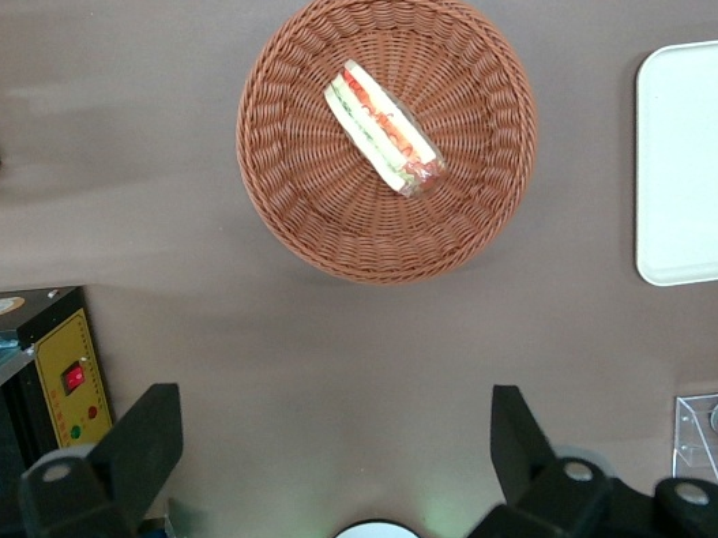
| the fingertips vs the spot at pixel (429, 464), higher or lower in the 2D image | higher |
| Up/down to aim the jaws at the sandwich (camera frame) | up |
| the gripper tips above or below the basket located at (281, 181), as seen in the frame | below |
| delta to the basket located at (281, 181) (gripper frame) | left 8.9 cm, up 3.0 cm and forward 40.4 cm |
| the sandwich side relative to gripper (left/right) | right |
